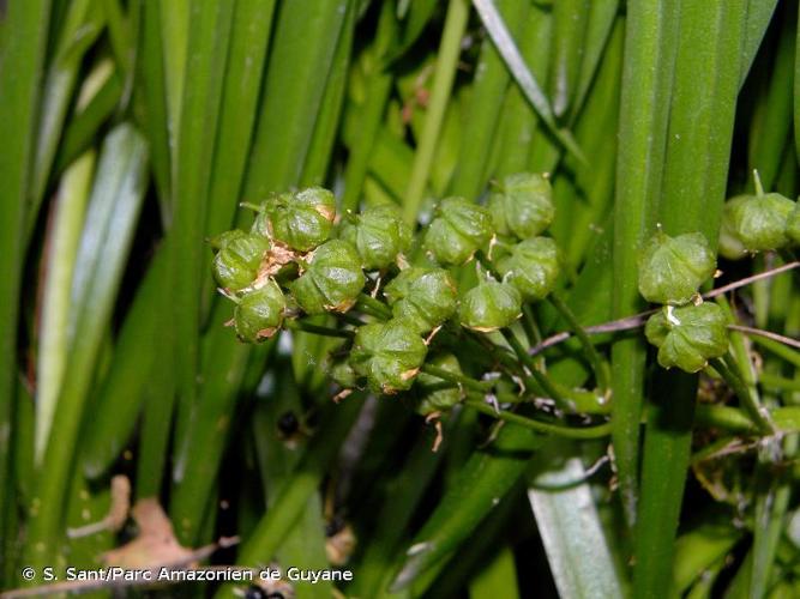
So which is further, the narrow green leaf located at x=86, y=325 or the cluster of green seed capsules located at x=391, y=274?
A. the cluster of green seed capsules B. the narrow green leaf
B. the narrow green leaf

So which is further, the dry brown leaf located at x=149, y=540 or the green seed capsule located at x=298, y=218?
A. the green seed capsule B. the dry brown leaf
B. the dry brown leaf

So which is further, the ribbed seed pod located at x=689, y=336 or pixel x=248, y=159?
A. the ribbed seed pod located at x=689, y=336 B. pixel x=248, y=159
B. pixel x=248, y=159

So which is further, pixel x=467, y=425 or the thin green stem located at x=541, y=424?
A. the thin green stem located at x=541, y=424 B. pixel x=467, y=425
B. pixel x=467, y=425

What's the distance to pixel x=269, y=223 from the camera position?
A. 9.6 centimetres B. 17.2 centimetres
B. 17.2 centimetres

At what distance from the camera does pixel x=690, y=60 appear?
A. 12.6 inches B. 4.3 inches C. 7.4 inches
C. 7.4 inches

